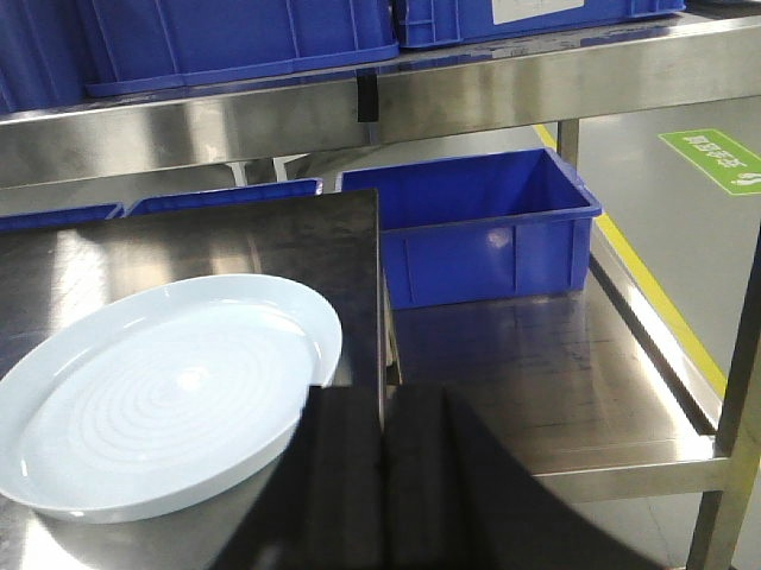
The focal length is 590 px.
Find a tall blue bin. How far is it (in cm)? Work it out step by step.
Position in the image: (151, 44)
Endpoints: (92, 48), (397, 48)
Apparent span = 397 - 92 = 305 px
Real span ~ 34.1 cm
Depth = focal length * real span / apparent span = 590 * 34.1 / 305 = 66.0 cm
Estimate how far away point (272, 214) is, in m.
0.538
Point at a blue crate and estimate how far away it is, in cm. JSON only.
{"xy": [488, 226], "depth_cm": 105.5}
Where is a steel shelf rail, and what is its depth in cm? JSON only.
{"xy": [566, 77], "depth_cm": 49.4}
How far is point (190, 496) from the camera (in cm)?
25.0
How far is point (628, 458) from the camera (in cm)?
74.6
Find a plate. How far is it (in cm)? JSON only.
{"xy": [159, 400], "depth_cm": 32.2}
